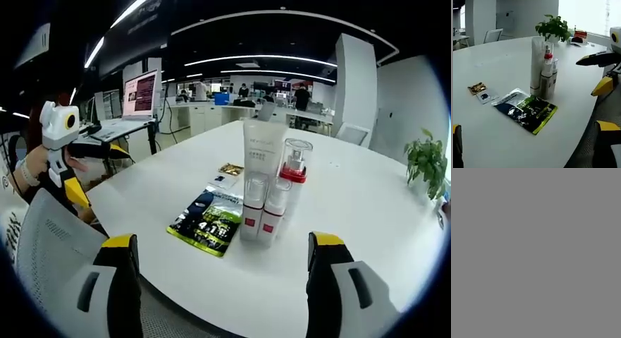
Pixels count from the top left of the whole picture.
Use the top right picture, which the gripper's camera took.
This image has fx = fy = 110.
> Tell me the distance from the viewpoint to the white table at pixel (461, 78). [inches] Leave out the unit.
16.0
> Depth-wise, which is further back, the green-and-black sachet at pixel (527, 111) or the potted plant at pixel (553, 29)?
potted plant
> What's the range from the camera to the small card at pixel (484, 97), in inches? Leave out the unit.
12.9
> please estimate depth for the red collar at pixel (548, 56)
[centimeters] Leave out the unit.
32.8
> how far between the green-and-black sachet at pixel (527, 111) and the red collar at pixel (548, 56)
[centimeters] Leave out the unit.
17.2
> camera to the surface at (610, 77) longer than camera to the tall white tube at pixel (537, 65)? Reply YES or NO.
NO
